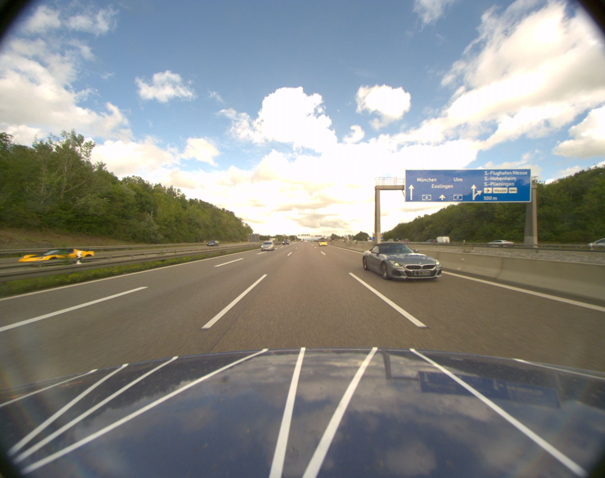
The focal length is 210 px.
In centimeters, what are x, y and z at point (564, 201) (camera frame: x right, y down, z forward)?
(5201, -791, 4245)

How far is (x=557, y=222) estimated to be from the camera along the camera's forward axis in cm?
4442

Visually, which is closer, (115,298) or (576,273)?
(576,273)

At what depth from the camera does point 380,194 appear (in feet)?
85.2

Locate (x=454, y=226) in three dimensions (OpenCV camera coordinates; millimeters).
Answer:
(55038, -5373, 77500)

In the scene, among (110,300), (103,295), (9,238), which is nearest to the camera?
(110,300)

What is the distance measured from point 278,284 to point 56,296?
7554 mm

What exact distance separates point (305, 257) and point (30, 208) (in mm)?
30934

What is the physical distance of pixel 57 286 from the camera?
822 cm

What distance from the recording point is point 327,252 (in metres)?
24.8

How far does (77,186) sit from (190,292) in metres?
42.0

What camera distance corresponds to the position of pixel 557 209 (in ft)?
141

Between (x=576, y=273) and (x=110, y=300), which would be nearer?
(x=576, y=273)

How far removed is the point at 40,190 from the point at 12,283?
29265 millimetres

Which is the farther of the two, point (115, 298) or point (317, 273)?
point (317, 273)

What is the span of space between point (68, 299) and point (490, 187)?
1428 inches

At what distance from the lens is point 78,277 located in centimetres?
931

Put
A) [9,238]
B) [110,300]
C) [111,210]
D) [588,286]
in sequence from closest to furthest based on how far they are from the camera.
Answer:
1. [588,286]
2. [110,300]
3. [9,238]
4. [111,210]

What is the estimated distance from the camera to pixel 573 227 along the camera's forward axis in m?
40.9

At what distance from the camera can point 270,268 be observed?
1295 centimetres

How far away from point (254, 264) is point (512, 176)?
31874 millimetres

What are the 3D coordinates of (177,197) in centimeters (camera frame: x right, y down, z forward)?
(-4337, -1487, 7281)

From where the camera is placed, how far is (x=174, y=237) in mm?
50601
